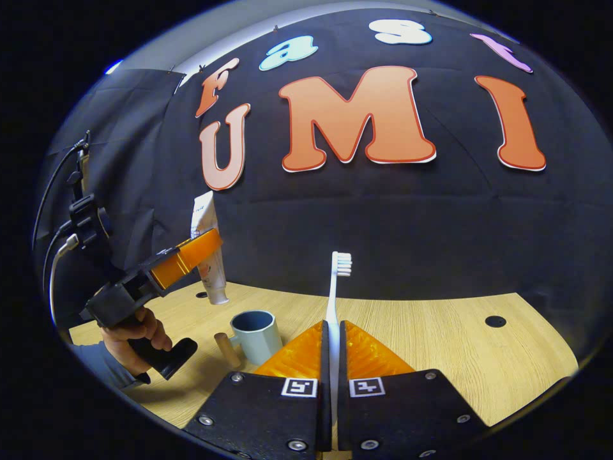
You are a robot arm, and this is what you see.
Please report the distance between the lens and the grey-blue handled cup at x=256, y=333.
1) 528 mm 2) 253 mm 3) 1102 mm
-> 2
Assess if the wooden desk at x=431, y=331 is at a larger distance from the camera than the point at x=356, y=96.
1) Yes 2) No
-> 2
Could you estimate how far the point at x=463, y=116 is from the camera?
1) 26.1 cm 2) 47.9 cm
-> 1
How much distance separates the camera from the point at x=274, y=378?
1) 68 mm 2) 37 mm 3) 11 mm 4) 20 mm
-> 1
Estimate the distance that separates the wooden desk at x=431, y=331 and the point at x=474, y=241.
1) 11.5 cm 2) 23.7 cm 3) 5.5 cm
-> 2
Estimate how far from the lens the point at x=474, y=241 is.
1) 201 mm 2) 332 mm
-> 2
